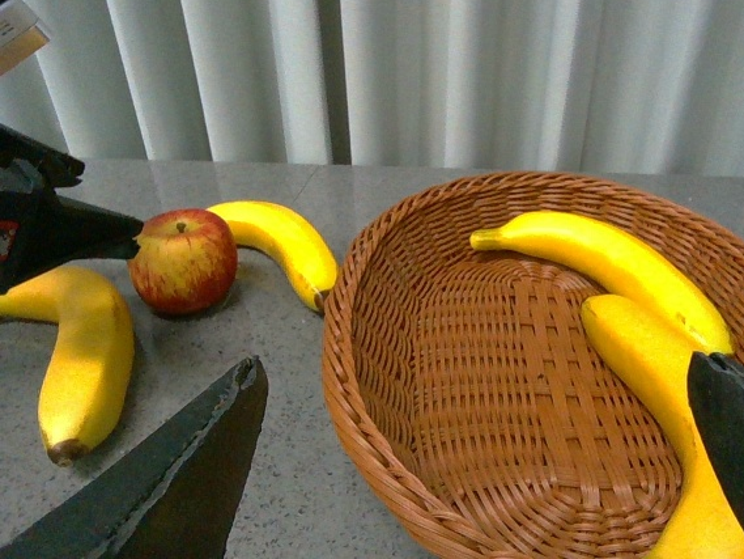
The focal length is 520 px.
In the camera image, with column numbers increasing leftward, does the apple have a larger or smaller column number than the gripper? larger
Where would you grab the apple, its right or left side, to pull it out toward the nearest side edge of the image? left
